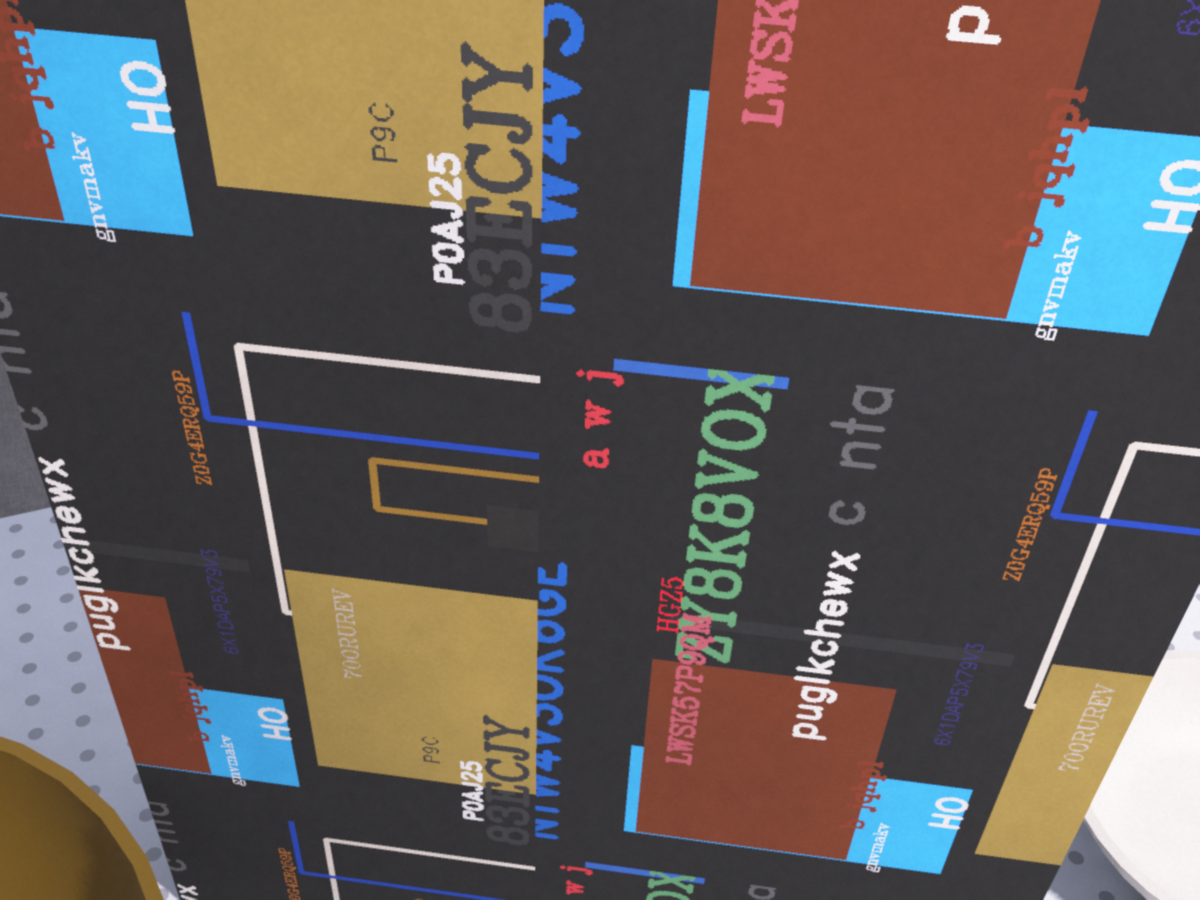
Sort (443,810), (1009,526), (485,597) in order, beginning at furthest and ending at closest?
(443,810) > (485,597) > (1009,526)

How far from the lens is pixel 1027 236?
16.5 cm

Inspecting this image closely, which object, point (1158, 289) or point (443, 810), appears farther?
point (443, 810)

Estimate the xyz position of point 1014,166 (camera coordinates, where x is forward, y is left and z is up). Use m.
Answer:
(0.159, -0.051, 0.035)

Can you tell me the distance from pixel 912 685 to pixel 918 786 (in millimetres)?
29

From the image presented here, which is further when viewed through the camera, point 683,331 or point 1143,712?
point 1143,712

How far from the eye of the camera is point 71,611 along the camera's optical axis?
14.69 inches

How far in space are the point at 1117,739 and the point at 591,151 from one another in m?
0.14

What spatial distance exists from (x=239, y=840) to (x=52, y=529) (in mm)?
158

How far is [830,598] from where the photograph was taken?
0.21 metres

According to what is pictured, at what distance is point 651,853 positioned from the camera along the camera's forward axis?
26.6 cm

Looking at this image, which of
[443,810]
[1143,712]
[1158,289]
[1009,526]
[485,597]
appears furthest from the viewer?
[1143,712]

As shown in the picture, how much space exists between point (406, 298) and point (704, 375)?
0.04 metres

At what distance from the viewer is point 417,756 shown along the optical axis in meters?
0.26

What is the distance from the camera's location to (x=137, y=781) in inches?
13.00

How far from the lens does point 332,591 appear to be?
226 mm

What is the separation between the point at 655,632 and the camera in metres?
0.22

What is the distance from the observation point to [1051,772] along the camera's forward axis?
233 millimetres

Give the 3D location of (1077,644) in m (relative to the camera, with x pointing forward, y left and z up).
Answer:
(0.211, -0.079, -0.032)

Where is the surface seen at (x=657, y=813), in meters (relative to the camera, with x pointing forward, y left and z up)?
(0.257, -0.012, -0.073)

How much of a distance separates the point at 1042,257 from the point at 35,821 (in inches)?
9.38

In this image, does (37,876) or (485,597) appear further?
(37,876)

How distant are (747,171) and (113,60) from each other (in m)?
0.08
